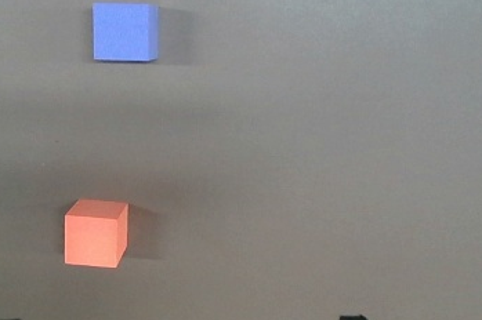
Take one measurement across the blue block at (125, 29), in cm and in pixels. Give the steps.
True size ≈ 6.0 cm
Edge pixels: (125, 3), (125, 61)
Size in pixels = 61 - 3 = 58 px
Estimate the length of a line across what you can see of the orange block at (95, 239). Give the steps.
True size ≈ 7.8 cm
Edge pixels: (94, 265), (97, 200)
Size in pixels = √((97 - 94)² + (265 - 200)²) = 65 px
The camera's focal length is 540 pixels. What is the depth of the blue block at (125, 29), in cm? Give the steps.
Depth = focal length × true size / size in pixels = 540 × 6.0 / 58 = 55.9 cm
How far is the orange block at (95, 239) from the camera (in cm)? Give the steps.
Depth = focal length × true size / size in pixels = 540 × 7.8 / 65 = 64.8 cm
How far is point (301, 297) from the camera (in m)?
0.68
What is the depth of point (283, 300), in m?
0.68
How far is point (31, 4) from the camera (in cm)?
62.7
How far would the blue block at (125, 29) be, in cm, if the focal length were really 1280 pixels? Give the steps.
Depth = focal length × true size / size in pixels = 1280 × 6.0 / 58 = 132.4 cm
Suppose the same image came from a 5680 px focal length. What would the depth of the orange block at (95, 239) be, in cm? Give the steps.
Depth = focal length × true size / size in pixels = 5680 × 7.8 / 65 = 681.6 cm
